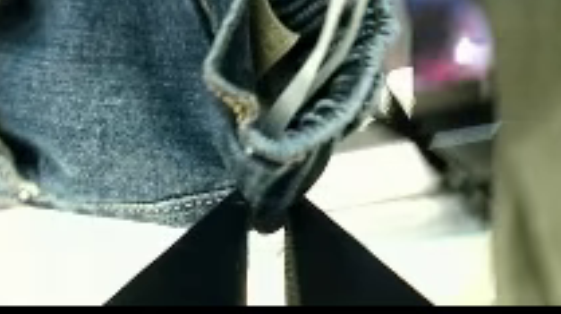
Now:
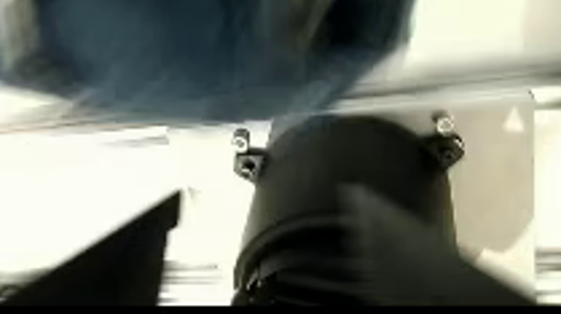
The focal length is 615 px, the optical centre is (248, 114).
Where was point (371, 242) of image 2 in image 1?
on the gripper
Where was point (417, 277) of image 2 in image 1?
on the gripper
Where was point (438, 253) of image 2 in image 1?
on the gripper
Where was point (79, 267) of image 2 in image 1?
on the gripper
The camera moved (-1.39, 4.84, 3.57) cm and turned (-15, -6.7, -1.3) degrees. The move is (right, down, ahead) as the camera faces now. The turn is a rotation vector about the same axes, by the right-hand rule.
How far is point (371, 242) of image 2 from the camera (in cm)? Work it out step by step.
Same point in image 1: it moves with the camera, so can't triangulate
Estimated depth ≈ 13.3 cm
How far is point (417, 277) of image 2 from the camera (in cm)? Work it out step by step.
Same point in image 1: it moves with the camera, so can't triangulate
Estimated depth ≈ 11.1 cm
